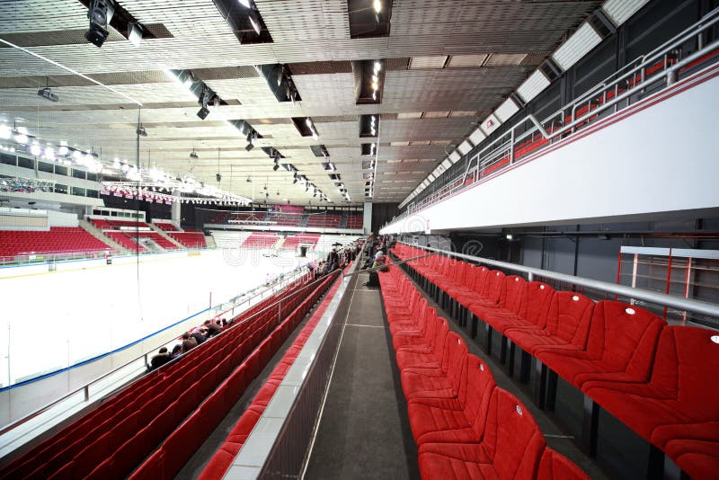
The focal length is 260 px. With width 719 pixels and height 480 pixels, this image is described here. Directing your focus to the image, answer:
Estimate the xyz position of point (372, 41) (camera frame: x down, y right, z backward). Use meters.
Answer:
(-2.68, 0.18, -3.46)

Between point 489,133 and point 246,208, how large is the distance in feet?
93.0

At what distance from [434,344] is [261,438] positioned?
156 centimetres

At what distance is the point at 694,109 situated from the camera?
128cm

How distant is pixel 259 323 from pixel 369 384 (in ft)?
9.84

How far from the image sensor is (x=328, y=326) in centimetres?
198

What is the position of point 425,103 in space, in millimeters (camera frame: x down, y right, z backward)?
(-2832, 1374, -5324)

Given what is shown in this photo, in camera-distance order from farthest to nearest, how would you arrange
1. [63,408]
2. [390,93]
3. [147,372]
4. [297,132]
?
[297,132] > [390,93] > [147,372] > [63,408]

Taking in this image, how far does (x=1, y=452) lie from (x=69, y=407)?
614 millimetres

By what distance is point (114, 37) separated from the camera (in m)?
3.54

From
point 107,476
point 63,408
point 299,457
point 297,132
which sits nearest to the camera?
point 299,457

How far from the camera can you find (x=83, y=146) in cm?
862

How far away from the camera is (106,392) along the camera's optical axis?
3355 millimetres

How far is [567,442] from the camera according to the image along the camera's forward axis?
4.99 ft

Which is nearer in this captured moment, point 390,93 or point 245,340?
point 245,340

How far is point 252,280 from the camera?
1130cm

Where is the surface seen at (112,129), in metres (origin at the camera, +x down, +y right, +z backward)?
(-3.13, -7.01, -7.28)

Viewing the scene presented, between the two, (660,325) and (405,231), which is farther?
(405,231)

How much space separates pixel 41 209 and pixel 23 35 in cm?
1213

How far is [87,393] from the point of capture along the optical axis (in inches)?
122

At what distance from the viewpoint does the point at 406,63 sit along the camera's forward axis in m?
4.16

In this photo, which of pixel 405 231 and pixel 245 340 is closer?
pixel 245 340

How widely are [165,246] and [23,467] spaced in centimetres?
2113
